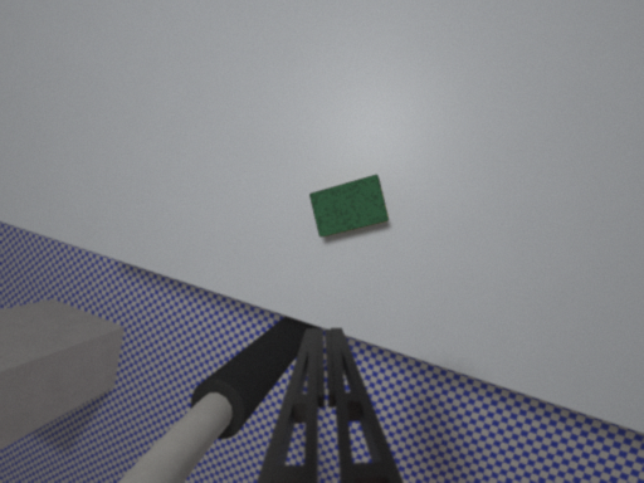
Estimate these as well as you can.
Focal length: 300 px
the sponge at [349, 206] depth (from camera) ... 365 millimetres
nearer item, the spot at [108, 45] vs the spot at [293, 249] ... The spot at [293, 249]
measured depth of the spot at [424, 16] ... 357 millimetres
